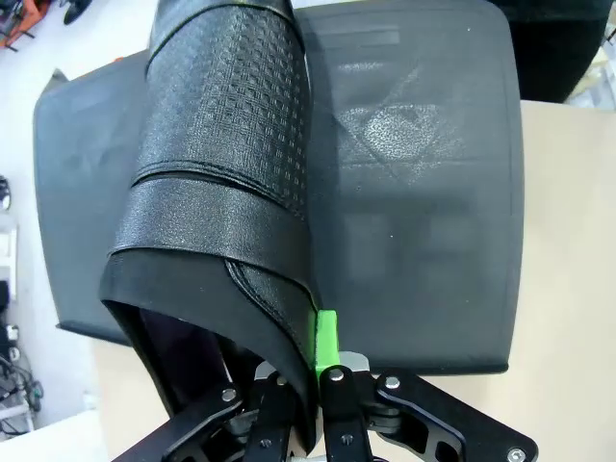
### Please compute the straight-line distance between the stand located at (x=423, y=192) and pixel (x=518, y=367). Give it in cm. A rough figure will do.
~19 cm

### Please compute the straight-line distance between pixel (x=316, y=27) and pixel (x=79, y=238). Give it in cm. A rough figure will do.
~27 cm

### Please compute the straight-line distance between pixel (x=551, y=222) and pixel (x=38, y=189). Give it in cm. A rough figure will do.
~50 cm

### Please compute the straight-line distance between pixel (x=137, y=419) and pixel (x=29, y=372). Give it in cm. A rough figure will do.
~225 cm

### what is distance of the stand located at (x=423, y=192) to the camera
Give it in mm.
~206 mm

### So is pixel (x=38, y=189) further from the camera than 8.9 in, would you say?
yes

